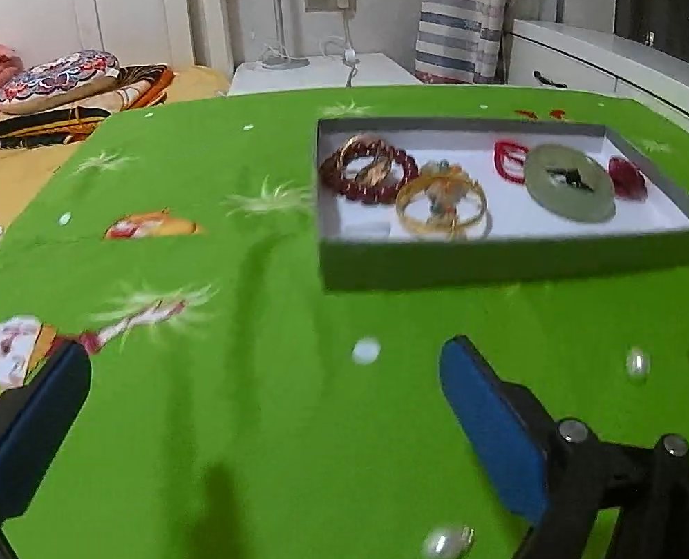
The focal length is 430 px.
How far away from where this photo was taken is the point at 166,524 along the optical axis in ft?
0.420

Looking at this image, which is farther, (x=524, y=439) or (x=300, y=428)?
(x=300, y=428)

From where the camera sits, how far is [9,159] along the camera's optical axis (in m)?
0.764

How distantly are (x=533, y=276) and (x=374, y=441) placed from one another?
0.131 meters

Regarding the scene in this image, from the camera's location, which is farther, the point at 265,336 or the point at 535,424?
the point at 265,336

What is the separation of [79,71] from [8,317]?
964mm

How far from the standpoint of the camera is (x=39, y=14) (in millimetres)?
959

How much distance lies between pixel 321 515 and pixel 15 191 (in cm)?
82.6

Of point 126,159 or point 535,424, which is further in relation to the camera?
point 126,159

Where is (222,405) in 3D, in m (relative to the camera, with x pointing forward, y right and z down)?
(0.170, -0.049, 0.054)

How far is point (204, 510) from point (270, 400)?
55 millimetres

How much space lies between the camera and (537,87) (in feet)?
1.705

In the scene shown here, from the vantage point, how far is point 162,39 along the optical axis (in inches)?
44.90

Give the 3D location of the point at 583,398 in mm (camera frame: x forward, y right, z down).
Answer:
(172, 113, 58)

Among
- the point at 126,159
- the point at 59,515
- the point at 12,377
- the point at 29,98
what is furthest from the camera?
the point at 29,98

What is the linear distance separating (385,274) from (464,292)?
0.152 feet

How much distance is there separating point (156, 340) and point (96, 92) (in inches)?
39.46

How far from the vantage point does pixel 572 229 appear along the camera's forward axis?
0.266m

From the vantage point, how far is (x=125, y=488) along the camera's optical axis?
0.136m

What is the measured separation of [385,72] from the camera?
3.637ft

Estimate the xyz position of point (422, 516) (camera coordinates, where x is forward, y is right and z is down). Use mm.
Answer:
(138, 32, 87)

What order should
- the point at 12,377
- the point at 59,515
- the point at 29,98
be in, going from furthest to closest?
1. the point at 29,98
2. the point at 12,377
3. the point at 59,515

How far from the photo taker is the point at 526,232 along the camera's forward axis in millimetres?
262
